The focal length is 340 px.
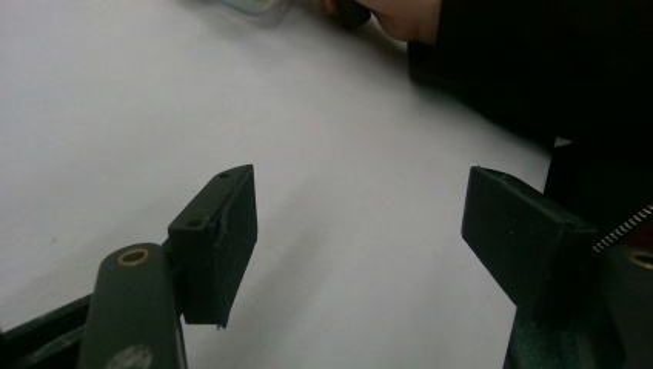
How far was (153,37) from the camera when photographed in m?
0.208

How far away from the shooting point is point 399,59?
0.919 feet

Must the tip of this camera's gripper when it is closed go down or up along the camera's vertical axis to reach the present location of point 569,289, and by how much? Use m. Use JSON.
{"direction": "down", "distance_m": 0.021}

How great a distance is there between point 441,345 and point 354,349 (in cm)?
4.4

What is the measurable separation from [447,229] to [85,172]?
0.189m

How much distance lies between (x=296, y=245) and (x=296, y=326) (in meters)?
0.037

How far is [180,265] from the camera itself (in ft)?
0.229

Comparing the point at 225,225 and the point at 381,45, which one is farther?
the point at 381,45

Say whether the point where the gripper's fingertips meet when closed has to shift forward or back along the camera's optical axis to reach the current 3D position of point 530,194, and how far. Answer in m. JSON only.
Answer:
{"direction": "back", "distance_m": 0.030}

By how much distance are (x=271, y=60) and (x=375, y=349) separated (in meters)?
0.189

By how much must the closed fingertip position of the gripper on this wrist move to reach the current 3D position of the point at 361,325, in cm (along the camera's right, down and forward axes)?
(0.6, 6.2, 3.9)

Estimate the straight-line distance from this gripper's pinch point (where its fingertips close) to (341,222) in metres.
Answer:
0.068

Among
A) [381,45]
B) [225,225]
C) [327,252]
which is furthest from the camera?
[381,45]

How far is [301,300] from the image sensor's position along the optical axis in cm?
14.9

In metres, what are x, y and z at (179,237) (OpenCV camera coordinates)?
(-0.030, 0.011, 0.068)

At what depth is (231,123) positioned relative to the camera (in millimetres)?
191

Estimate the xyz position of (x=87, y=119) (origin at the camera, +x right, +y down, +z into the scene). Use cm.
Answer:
(-11.9, -3.3, 16.5)

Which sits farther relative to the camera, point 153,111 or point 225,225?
point 153,111

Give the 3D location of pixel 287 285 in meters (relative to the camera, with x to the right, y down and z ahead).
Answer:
(-0.018, 0.045, 0.151)

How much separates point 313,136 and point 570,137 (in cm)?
21.6

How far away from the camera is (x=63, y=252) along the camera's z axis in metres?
0.131

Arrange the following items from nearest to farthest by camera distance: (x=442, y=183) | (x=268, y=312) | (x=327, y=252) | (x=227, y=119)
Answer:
(x=268, y=312), (x=327, y=252), (x=227, y=119), (x=442, y=183)

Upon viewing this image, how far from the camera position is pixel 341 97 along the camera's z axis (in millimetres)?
232

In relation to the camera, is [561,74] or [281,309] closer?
[281,309]

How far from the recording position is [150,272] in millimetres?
63

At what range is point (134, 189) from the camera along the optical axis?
153 mm
